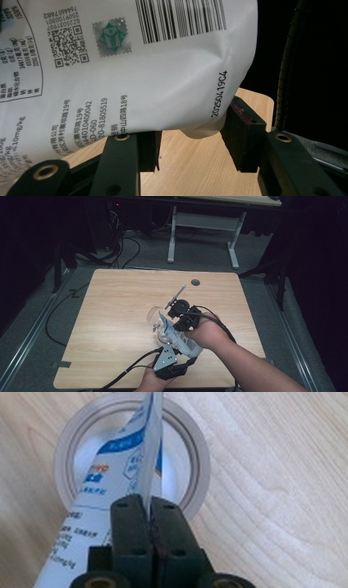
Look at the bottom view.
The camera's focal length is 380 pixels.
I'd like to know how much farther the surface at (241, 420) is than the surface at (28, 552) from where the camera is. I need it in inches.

~1.6 inches.

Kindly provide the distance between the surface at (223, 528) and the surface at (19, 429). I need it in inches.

~6.7 inches.

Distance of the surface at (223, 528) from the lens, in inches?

~11.5 inches.

